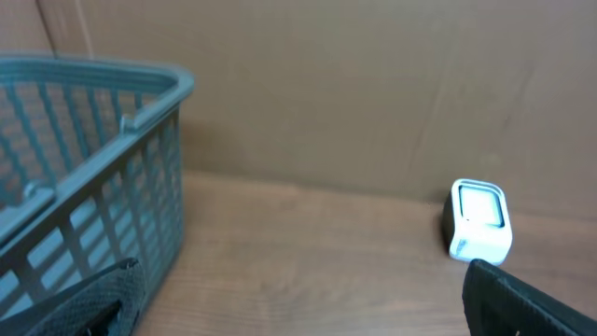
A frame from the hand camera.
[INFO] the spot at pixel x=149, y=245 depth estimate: 36.1cm.
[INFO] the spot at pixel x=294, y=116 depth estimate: 59.5cm.
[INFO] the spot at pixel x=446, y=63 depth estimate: 50.4cm.
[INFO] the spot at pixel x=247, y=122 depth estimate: 61.8cm.
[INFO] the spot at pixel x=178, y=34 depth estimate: 54.4cm.
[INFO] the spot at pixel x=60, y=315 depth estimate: 6.3cm.
